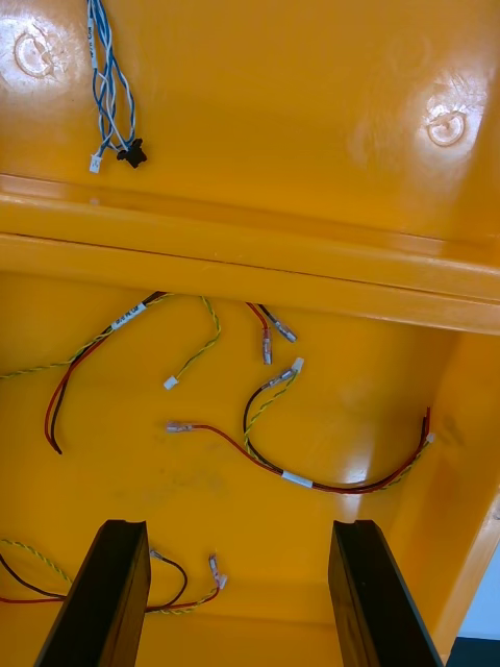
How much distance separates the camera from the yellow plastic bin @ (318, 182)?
21.7 cm
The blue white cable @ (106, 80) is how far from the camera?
19.6 cm
